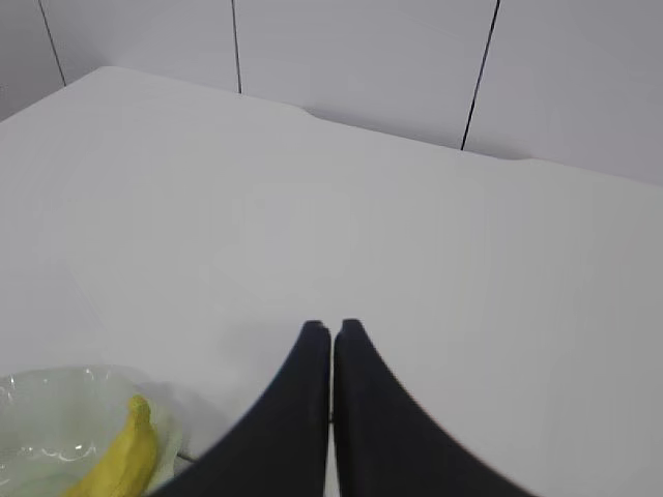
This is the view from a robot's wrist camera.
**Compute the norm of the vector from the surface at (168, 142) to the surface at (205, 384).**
449mm

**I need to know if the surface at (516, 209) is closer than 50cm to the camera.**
No

